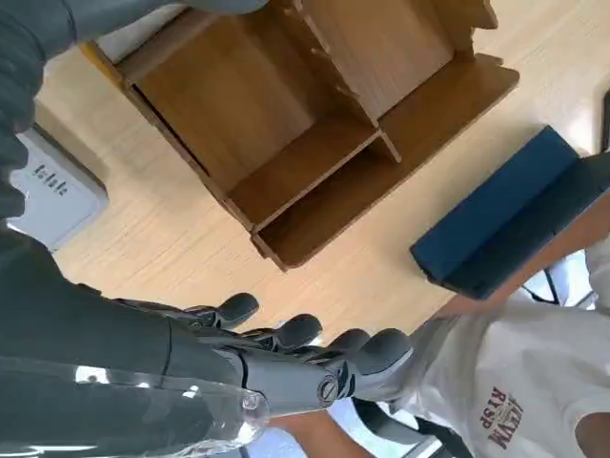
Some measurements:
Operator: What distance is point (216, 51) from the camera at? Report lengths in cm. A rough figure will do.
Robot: Around 26 cm.
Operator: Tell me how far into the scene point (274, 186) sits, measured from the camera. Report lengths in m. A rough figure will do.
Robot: Estimated at 0.26 m.
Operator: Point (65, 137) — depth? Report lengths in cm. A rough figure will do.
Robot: Close to 28 cm.
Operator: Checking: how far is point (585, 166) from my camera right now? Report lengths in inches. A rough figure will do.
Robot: Somewhere near 20 in.
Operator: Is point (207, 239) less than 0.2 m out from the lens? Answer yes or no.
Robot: no
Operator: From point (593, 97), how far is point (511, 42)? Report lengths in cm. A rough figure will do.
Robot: 21 cm or so.
